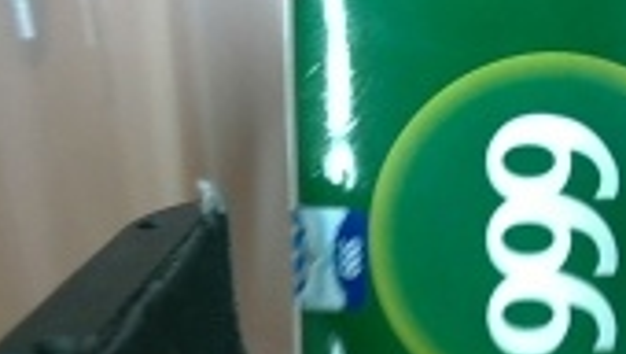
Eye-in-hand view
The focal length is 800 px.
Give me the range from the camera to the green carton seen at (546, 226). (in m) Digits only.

0.122

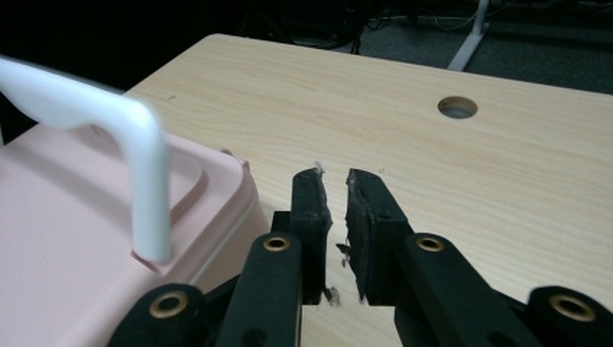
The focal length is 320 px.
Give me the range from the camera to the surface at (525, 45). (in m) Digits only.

1.587

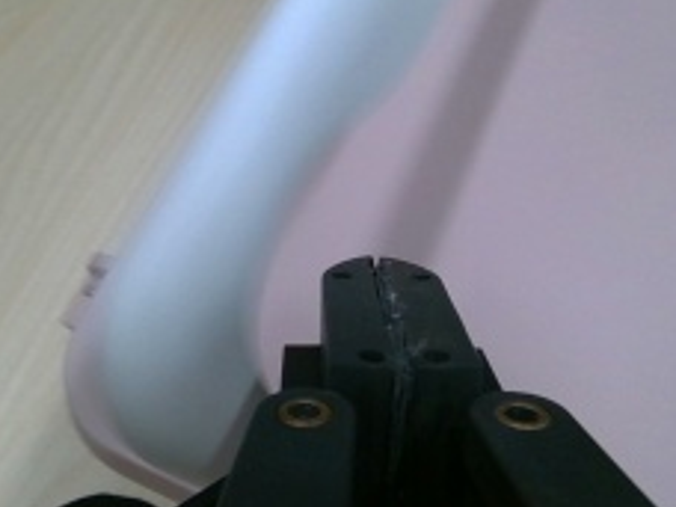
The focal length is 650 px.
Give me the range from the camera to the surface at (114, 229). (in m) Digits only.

0.322

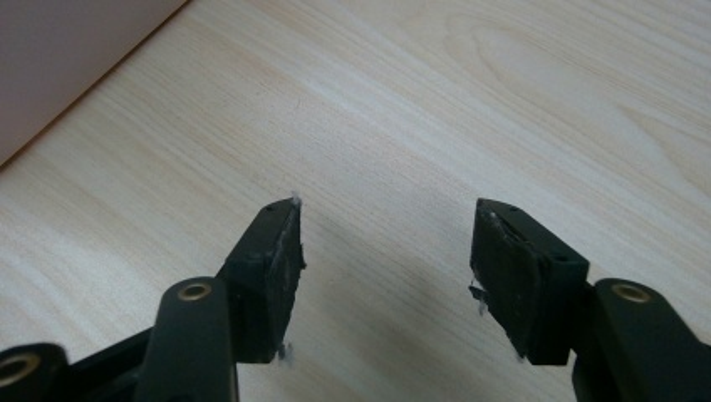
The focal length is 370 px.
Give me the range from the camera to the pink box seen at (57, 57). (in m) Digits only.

0.124

